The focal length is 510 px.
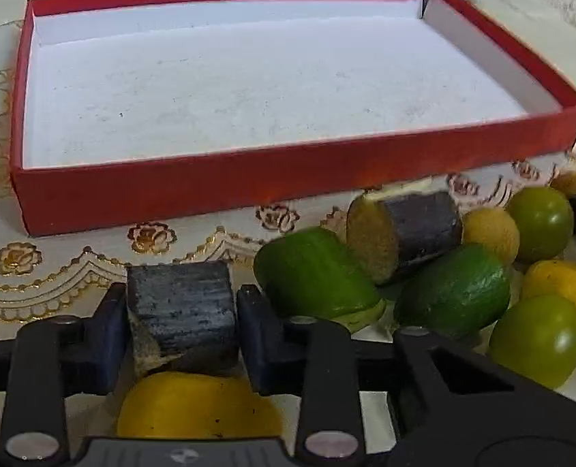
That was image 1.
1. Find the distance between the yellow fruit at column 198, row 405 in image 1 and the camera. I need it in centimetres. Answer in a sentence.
The depth is 12.7 cm.
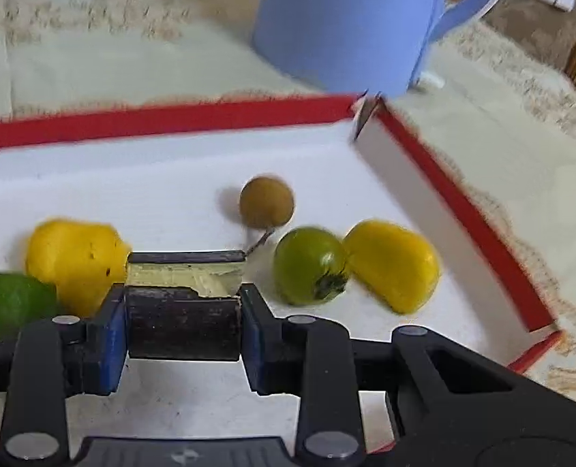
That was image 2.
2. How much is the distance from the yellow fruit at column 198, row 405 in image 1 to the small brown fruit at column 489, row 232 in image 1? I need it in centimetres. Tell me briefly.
Roughly 12.8 cm in a straight line.
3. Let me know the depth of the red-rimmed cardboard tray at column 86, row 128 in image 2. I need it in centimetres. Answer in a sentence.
It's 23.8 cm away.
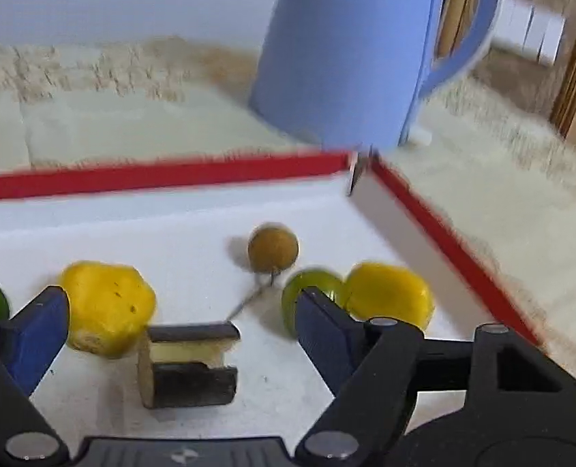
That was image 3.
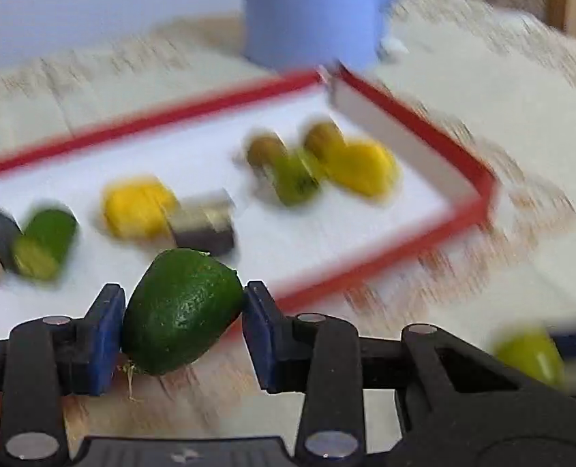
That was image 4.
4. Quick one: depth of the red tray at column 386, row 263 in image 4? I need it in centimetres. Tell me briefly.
Roughly 26.7 cm from the viewpoint.
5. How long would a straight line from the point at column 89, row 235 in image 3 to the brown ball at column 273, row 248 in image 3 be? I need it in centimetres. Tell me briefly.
Roughly 10.0 cm.
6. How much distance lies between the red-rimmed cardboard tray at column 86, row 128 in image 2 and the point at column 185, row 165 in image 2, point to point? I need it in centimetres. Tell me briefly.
5.9 cm
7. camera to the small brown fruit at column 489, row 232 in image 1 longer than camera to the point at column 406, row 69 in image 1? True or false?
false
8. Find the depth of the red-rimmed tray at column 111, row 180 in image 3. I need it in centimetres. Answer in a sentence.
It's 26.6 cm away.
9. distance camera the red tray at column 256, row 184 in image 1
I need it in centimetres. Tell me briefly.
20.4 cm from the camera.
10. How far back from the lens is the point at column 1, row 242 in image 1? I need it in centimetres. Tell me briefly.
17.7 cm from the camera.
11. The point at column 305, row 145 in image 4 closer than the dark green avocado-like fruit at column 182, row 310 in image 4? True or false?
false
